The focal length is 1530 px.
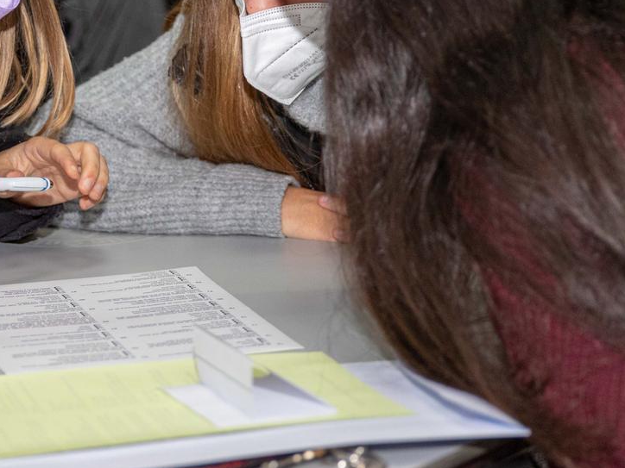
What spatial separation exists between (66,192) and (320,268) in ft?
0.95

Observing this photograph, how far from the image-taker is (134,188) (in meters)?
1.67

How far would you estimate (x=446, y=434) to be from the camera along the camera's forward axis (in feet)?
3.27

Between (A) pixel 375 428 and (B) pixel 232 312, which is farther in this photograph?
(B) pixel 232 312

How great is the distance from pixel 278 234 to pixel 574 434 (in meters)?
0.69

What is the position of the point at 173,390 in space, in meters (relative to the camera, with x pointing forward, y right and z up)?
(1.07, -0.10, -0.11)

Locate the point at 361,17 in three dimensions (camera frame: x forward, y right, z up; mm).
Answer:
(1060, 33, 149)

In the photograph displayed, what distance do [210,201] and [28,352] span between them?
1.61 feet

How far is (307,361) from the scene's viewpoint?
1152mm

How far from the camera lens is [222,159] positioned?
1.76 meters

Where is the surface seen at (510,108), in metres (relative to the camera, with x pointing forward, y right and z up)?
(1.00, 0.13, 0.08)

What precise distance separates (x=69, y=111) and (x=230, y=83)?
18 cm

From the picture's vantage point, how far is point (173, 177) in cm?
167

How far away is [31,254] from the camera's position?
1.57 metres

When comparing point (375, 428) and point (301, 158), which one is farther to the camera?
point (301, 158)

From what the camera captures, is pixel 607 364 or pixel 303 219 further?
pixel 303 219

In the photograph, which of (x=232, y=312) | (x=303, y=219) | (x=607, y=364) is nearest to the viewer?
(x=607, y=364)

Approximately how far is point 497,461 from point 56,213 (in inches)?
30.5

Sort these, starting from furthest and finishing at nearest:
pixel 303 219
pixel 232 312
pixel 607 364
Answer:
pixel 303 219, pixel 232 312, pixel 607 364

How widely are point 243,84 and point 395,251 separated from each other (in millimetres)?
722

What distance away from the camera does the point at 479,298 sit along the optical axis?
1.02 metres

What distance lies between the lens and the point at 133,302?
1340mm

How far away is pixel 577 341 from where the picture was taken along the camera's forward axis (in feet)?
3.18
